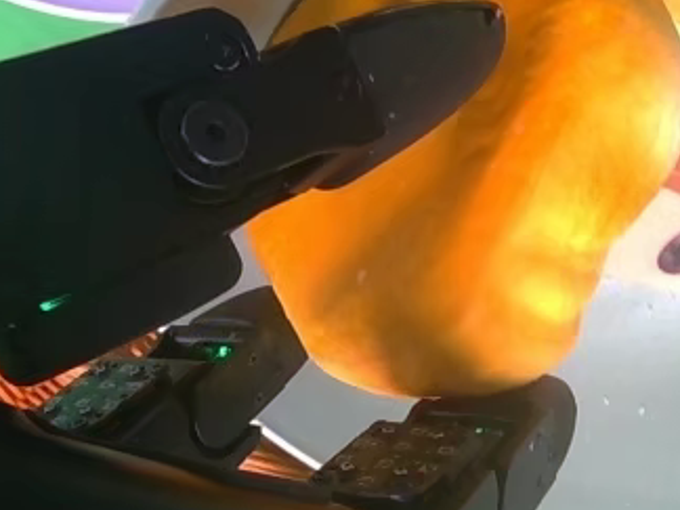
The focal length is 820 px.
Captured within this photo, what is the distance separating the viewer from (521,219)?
0.350 ft

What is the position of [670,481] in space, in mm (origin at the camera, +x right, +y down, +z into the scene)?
(96, 66, 225)

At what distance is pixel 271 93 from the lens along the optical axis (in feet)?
0.275

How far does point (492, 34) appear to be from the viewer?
103 millimetres

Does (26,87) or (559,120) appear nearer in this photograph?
(26,87)

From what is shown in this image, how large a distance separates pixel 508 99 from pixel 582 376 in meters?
0.160

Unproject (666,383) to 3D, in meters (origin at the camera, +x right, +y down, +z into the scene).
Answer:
(0.097, 0.038, 0.235)

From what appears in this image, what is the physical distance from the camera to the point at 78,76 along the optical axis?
76 millimetres

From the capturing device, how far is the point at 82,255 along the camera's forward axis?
0.247 ft

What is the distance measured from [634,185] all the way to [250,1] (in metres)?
0.071

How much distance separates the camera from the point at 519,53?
112 millimetres

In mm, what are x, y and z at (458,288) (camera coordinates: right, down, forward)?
(16, 5, 108)

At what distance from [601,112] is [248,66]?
0.176 ft

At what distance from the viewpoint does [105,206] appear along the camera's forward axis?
7.7 cm

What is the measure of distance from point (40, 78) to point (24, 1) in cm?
17.8

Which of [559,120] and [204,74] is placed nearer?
[204,74]

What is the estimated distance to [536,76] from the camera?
110 mm

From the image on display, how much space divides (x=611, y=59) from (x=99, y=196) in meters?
0.073

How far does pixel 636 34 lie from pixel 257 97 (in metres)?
0.061

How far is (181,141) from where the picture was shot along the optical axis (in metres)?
0.078
